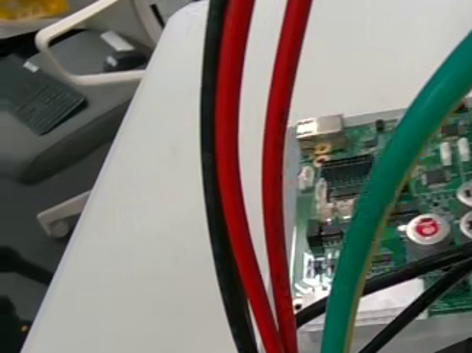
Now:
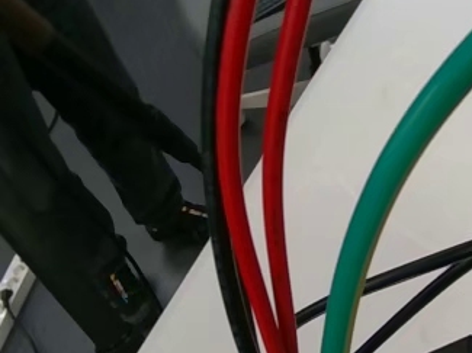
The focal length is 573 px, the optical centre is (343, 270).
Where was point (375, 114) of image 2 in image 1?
[170, 166]
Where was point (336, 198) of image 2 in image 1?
[150, 239]
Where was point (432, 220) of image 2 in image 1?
hidden
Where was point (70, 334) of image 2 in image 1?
out of view
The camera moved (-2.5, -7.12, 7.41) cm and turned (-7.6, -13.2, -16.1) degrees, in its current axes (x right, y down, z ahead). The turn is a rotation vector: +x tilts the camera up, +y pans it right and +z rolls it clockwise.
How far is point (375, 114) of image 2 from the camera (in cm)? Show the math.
Same point in image 1: (170, 166)
Lens distortion: small
Corrected for the turn = (170, 166) rotated by (7.6, 13.2, 16.1) degrees = (348, 65)
Parallax in y = 65 - 114 = -49 px
Pixels from centre = 65 - 270 = -205 px
Depth = (focal length * move down - pixels from centre * move ahead) / parallax = (573 * (-7.12) - (-205) * 7.41) / (-49) = (-4079.76 - (-1519.05)) / (-49) = -2560.71 / (-49) = 52.3 cm
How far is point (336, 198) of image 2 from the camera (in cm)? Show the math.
Same point in image 1: (150, 239)
Lens distortion: small
Corrected for the turn = (150, 239) rotated by (7.6, 13.2, 16.1) degrees = (311, 132)
Parallax in y = 132 - 198 = -66 px
Pixels from centre = 132 - 270 = -138 px
Depth = (focal length * move down - pixels from centre * move ahead) / parallax = (573 * (-7.12) - (-138) * 7.41) / (-66) = (-4079.76 - (-1022.58)) / (-66) = -3057.18 / (-66) = 46.3 cm
